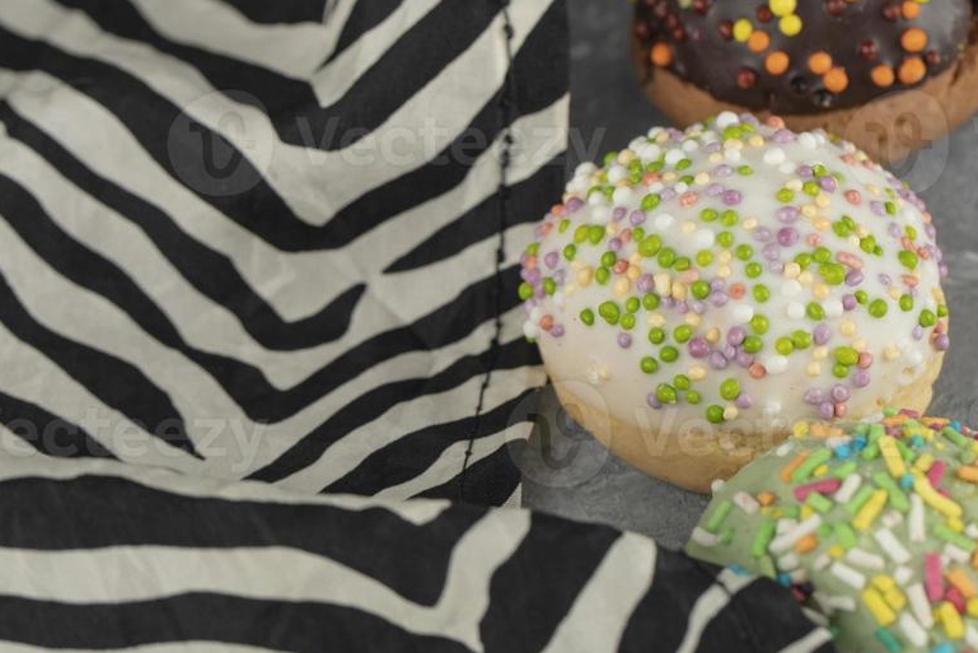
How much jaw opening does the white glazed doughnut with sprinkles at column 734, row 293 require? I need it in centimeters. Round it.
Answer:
Around 7 cm
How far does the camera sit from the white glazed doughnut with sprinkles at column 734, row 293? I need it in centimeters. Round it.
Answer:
Around 44 cm
